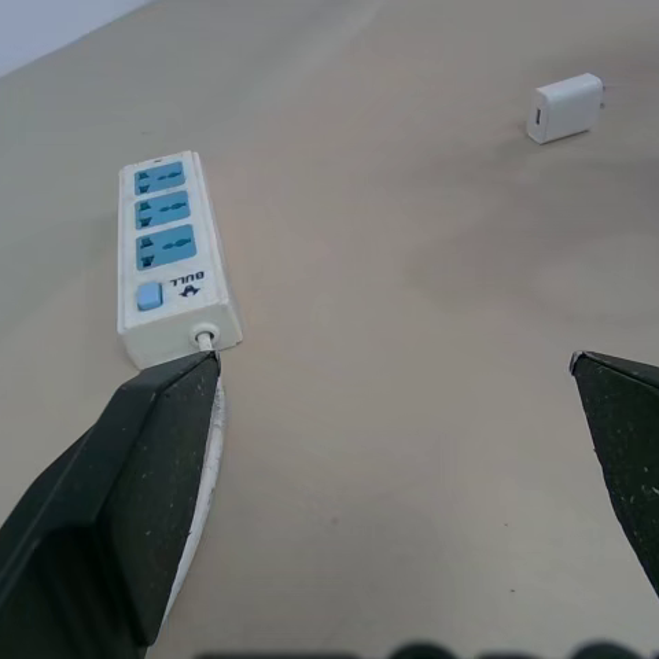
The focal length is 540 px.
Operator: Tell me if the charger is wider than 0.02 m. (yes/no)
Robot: Yes.
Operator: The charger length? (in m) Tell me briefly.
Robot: Tip to tip, the charger measures about 0.05 m.
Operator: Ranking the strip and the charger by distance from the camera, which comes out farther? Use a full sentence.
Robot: Of the strip and the charger, the one with the larger depth is the charger.
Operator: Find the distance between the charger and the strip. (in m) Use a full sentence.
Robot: The distance of the charger from the strip is about 0.28 m.
